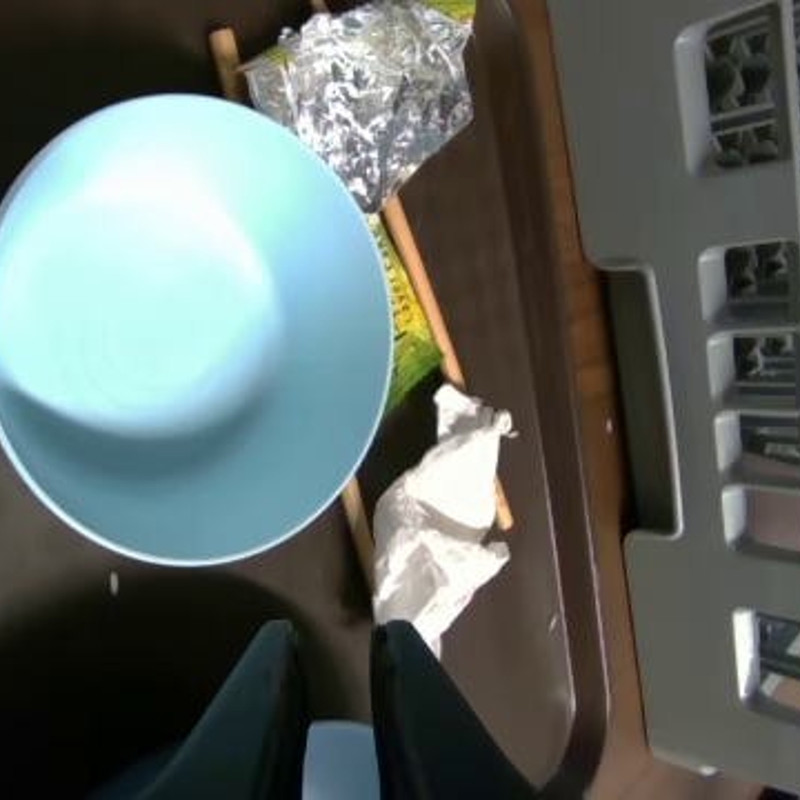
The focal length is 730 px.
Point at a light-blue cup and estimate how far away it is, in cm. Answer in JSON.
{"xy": [183, 310], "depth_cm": 22.8}
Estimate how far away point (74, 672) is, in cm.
21.2
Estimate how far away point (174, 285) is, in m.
0.226
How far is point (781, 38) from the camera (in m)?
0.283
